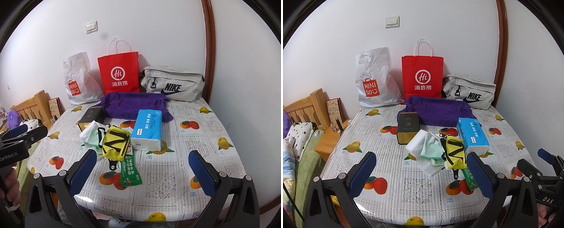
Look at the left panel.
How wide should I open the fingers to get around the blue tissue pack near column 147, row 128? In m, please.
0.088

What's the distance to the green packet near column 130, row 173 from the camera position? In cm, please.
26.7

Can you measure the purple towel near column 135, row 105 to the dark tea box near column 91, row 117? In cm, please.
24.5

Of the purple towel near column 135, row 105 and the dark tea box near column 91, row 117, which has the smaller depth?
dark tea box

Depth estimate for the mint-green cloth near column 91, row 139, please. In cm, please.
31.9

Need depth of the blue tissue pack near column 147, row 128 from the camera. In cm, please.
33.4

